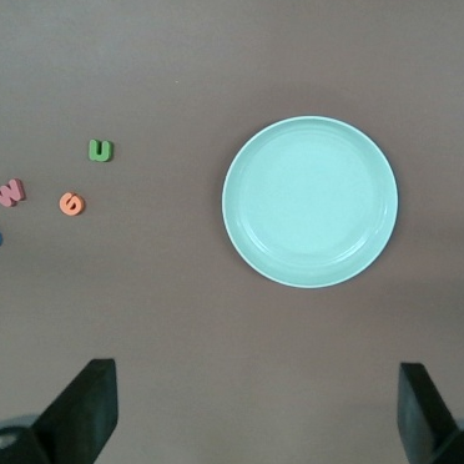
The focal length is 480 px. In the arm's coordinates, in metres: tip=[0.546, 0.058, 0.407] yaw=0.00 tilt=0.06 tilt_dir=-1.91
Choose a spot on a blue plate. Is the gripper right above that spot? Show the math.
Blue plate: pixel (311, 196)
Going straight down, the gripper lands at: (287, 190)
Offset right in the image ≈ 0.027 m
Offset up in the image ≈ -0.008 m
Image right, in the arm's axes = (cos(yaw), sin(yaw)) = (cos(0.00), sin(0.00)) = (1.000, 0.000)
Image up, in the arm's axes = (-sin(yaw), cos(yaw)) = (0.000, 1.000)
Move = offset right × image right + offset up × image up = 0.027 × (1.000, 0.000) + (-0.008) × (0.000, 1.000) = (0.027, -0.008) m
Target = tip + move = (0.546, 0.058) + (0.027, -0.008) = (0.573, 0.050) m
Length of the move = √(0.027² + (-0.008)²) = 0.028 m
Lined up (within 0.02 m)? 0.028 ≥ 0.02, so no
